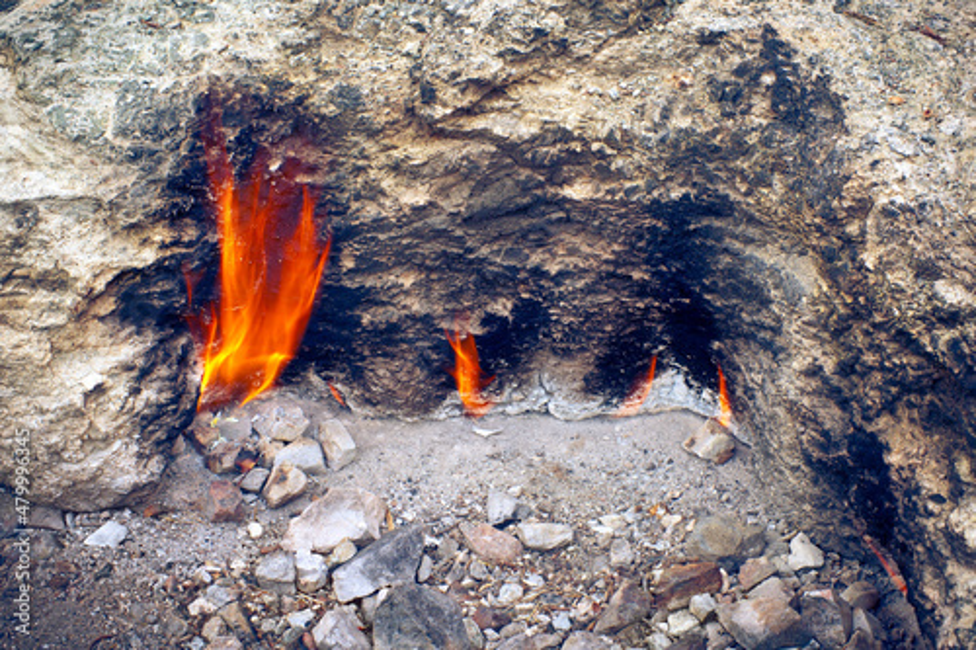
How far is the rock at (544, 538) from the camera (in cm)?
279.5
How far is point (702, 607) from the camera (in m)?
2.486
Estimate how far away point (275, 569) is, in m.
2.557
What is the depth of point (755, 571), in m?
2.595
